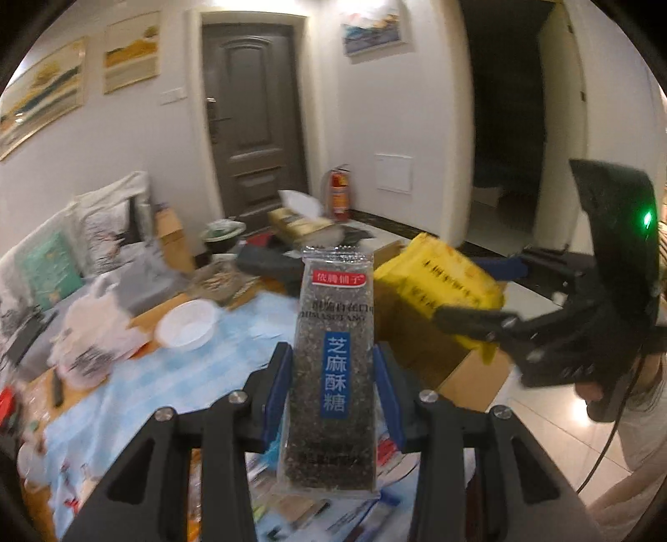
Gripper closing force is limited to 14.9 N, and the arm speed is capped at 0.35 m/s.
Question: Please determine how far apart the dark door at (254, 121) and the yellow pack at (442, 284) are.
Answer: Around 2.19 m, point to point.

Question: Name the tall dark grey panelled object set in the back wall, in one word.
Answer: Door

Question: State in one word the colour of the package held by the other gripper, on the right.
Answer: Yellow

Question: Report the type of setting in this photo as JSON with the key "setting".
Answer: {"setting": "indoor room"}

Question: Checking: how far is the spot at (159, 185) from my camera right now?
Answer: About 1.29 m.

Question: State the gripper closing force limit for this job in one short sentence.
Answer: The gripper closing force limit is 14.9 N.

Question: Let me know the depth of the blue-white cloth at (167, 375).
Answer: 0.38 m, roughly.

